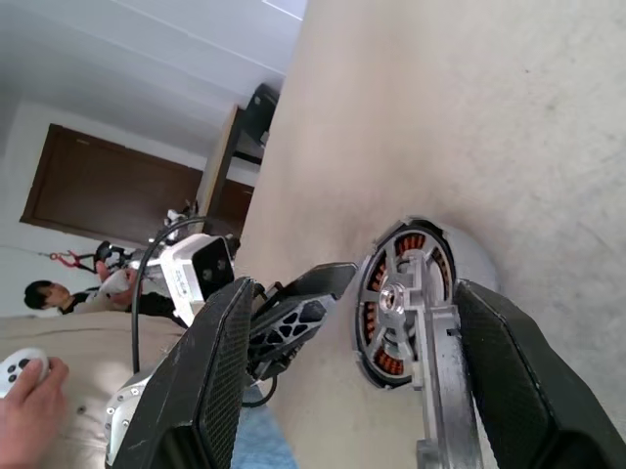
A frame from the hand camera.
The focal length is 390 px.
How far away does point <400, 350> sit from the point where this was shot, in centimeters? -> 18.1
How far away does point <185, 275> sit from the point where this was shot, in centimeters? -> 27.2
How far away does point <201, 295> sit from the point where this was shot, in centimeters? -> 27.5
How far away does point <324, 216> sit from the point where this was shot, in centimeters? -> 37.5
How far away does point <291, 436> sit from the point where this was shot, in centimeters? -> 33.4
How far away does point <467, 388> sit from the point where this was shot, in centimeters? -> 8.5
